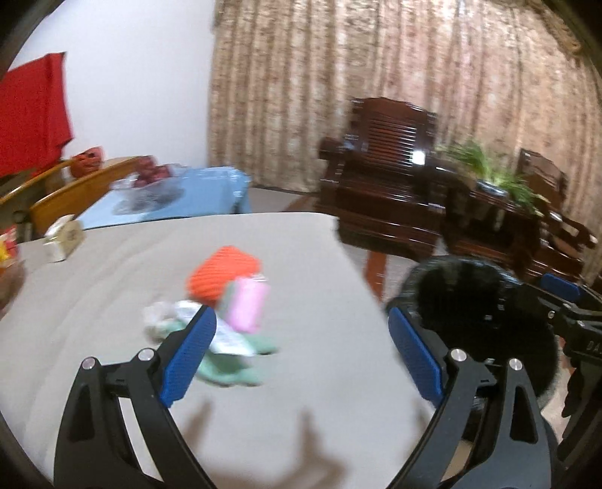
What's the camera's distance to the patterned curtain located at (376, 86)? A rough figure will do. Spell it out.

five feet

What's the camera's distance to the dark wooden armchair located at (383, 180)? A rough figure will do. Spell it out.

five feet

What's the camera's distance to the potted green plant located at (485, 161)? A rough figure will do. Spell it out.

four feet

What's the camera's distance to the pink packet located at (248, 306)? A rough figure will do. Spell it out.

one foot

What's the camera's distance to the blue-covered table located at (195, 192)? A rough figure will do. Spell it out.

two feet

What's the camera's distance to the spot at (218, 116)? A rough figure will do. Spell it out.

seven feet

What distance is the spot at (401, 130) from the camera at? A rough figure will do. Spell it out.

five feet

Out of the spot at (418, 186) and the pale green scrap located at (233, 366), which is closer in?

the pale green scrap located at (233, 366)

